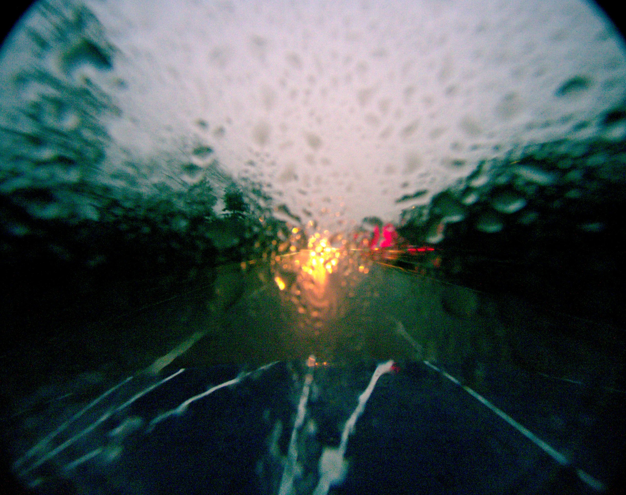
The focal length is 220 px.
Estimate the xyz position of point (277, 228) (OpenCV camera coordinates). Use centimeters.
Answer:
(-925, -547, 5487)

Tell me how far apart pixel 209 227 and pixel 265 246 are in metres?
13.3

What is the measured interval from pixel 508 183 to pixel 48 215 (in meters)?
41.7

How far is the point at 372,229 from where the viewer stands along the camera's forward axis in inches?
856

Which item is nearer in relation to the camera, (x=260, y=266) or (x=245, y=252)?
(x=260, y=266)

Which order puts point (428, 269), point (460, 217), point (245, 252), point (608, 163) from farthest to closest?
point (245, 252)
point (460, 217)
point (608, 163)
point (428, 269)

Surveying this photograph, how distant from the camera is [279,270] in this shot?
17418 millimetres

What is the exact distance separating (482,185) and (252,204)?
4640cm

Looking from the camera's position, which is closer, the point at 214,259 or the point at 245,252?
the point at 214,259

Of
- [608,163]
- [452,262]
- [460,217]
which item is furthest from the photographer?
[460,217]

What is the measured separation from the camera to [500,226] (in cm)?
3366

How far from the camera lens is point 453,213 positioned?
126ft

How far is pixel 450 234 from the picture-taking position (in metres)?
41.9

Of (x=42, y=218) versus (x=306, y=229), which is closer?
(x=306, y=229)

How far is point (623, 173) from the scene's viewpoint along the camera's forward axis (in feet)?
56.9

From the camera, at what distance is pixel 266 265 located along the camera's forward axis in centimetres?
2505

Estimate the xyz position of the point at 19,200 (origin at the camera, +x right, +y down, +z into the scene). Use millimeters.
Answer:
(-10157, -1713, 7583)

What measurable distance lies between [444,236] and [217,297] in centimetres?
4713

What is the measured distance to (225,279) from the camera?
1405 centimetres

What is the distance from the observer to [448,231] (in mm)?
41785

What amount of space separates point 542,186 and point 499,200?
6.13m

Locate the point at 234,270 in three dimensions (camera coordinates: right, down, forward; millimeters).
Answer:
(-6461, 1688, 17761)

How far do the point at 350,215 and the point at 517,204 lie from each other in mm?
24971
